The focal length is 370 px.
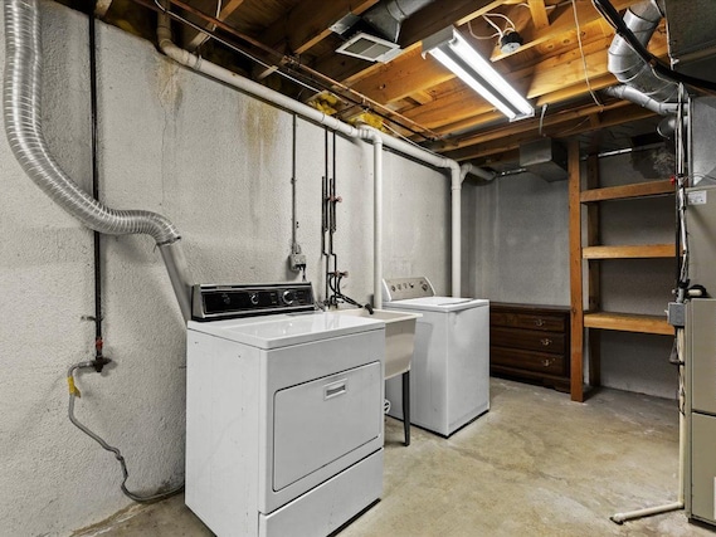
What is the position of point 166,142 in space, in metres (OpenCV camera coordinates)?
(-1.02, -0.67, 1.93)

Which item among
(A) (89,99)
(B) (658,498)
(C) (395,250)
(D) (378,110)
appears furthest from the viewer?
(C) (395,250)

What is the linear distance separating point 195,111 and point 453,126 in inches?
88.6

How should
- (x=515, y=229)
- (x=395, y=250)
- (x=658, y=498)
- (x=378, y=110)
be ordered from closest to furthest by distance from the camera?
(x=658, y=498) < (x=378, y=110) < (x=395, y=250) < (x=515, y=229)

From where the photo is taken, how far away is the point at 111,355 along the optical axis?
5.67 feet

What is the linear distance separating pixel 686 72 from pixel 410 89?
4.80 feet

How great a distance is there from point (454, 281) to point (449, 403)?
64.9 inches

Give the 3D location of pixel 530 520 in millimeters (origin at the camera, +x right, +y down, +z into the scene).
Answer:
(820, 1201, 1799)

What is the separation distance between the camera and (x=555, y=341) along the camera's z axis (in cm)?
365

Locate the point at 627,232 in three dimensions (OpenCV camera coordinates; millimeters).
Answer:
(2656, -361, 3770)

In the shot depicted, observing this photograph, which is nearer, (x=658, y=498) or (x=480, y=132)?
(x=658, y=498)

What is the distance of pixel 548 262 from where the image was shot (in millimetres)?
4266

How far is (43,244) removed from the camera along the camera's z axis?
1540mm

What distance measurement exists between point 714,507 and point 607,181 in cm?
306

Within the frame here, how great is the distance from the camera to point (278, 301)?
7.03ft

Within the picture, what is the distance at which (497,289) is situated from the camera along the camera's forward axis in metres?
4.62

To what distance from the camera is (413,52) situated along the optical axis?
2462 millimetres

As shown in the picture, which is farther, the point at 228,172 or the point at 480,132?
the point at 480,132

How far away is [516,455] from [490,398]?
41.1 inches

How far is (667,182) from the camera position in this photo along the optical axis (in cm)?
296

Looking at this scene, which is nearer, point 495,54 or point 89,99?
point 89,99

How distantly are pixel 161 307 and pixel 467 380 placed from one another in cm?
219

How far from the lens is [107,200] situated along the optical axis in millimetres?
1729
